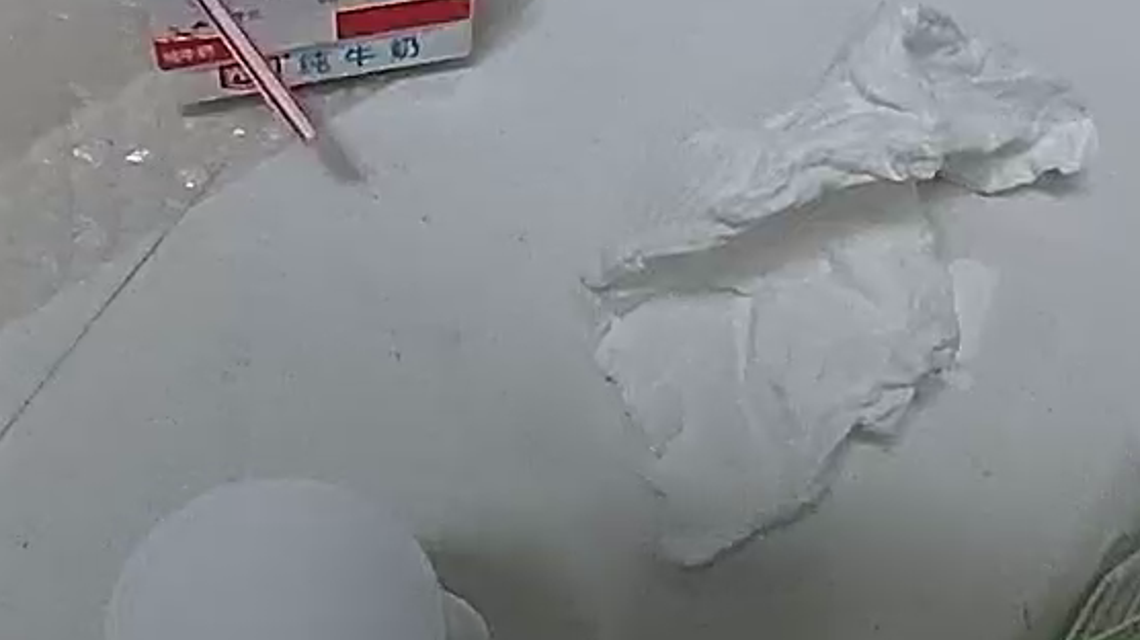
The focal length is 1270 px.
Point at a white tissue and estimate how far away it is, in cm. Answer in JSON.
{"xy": [786, 298], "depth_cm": 21.0}
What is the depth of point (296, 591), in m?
0.130
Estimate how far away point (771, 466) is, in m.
0.203
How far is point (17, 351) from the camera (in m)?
0.224
